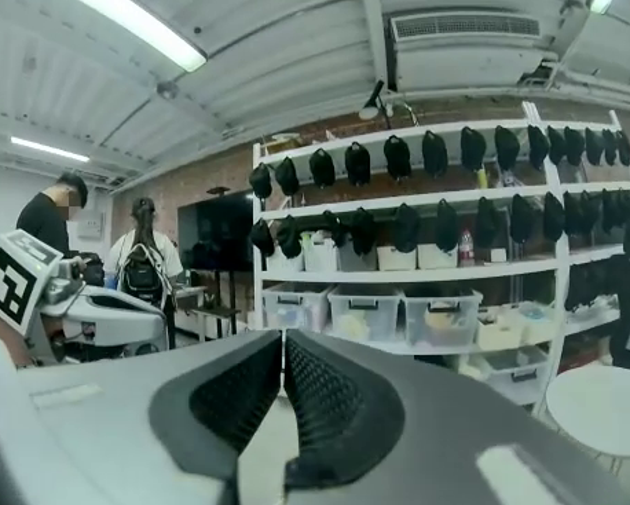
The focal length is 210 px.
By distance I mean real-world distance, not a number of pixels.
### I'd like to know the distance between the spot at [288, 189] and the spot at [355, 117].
Looks like 121.6cm.

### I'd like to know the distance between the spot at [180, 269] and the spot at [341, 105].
Looks like 207.3cm.

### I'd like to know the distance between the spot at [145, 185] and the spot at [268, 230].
Looks like 355.6cm.

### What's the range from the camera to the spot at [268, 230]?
Approximately 135.0cm.

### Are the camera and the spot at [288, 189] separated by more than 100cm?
Yes

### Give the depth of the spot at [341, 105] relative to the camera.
It's about 173.7cm away.

